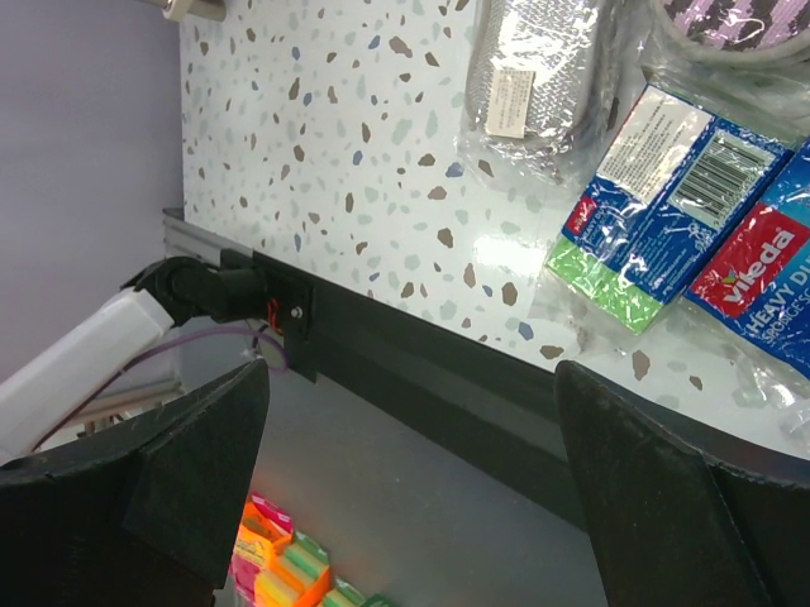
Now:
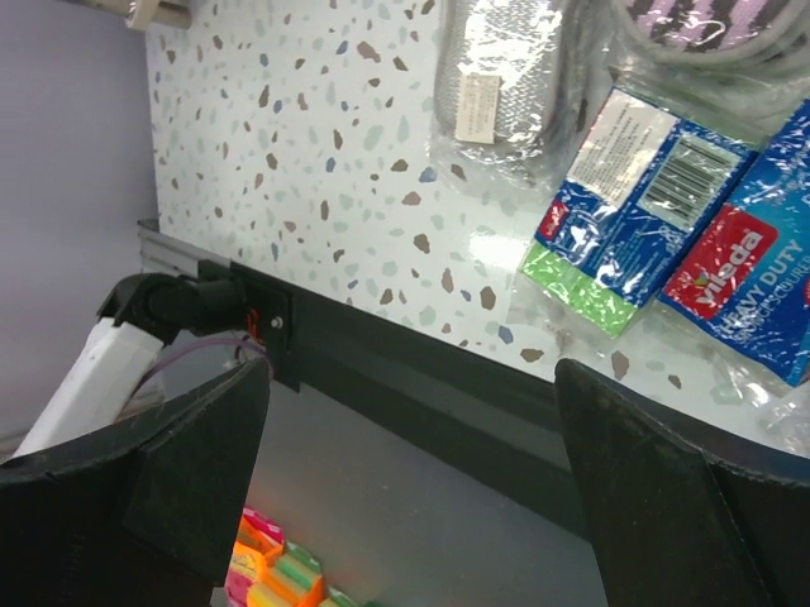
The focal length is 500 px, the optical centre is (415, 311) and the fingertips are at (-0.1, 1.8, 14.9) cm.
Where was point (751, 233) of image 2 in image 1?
[782, 232]
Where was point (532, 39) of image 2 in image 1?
[567, 36]
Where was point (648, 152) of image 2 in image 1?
[681, 149]
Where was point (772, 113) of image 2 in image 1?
[808, 113]
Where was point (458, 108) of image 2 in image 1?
[490, 102]
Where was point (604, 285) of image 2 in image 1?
[630, 281]
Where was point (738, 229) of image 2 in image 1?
[770, 228]
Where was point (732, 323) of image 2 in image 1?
[759, 322]
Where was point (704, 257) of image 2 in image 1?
[733, 255]
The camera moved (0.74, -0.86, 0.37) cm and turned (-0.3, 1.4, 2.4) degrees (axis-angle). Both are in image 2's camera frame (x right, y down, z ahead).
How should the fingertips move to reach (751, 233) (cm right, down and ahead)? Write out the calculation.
Same point in image 1: (782, 232)
Lens distortion: small
Corrected for the turn = (782, 232) rotated by (0.3, -1.4, -2.4) degrees = (760, 216)
Shift in y = 216 − 233 = -17 px
Pixels from centre = 216 − 311 = -95 px
Depth = (focal length × move down − pixels from centre × move ahead) ÷ shift = (500 × (-0.86) − (-95) × 0.37) ÷ (-17) = (-430 − (-35.15)) ÷ (-17) = -394.85 ÷ (-17) = 23.2 cm
Right of the camera ≈ 15.8 cm
Down from the camera ≈ -3.7 cm
Offset = (right, down, depth) − fingertips = (15.8, -3.7, 23.2) − (-0.1, 1.8, 14.9) = (15.9, -5.5, 8.3) cm
Is that point where the fingertips would close? no
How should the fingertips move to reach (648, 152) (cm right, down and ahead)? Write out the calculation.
Same point in image 1: (681, 149)
Lens distortion: small
Corrected for the turn = (681, 149) rotated by (0.3, -1.4, -2.4) degrees = (659, 137)
Shift in y = 137 − 152 = -15 px
Pixels from centre = 137 − 311 = -174 px
Depth = (focal length × move down − pixels from centre × move ahead) ÷ shift = (500 × (-0.86) − (-174) × 0.37) ÷ (-15) = (-430 − (-64.38)) ÷ (-15) = -365.62 ÷ (-15) = 24.4 cm
Right of the camera ≈ 11.5 cm
Down from the camera ≈ -7.9 cm
Offset = (right, down, depth) − fingertips = (11.5, -7.9, 24.4) − (-0.1, 1.8, 14.9) = (11.6, -9.7, 9.5) cm
Is that point where the fingertips would close? no
